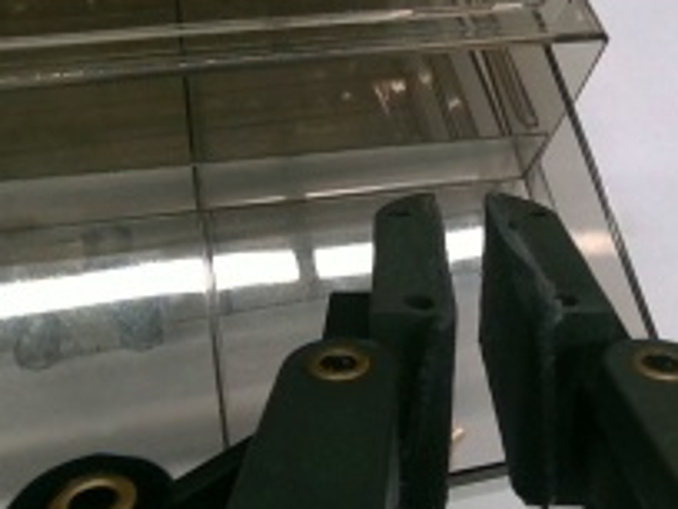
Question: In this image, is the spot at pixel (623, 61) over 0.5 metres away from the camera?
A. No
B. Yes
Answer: A.

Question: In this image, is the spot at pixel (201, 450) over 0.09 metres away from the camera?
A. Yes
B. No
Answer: A.

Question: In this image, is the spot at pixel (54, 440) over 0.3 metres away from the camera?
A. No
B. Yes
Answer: A.

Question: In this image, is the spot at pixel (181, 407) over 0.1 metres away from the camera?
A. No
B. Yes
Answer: B.

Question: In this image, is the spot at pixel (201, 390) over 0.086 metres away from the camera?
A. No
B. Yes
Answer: B.

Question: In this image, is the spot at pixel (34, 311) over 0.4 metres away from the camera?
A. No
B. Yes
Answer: A.

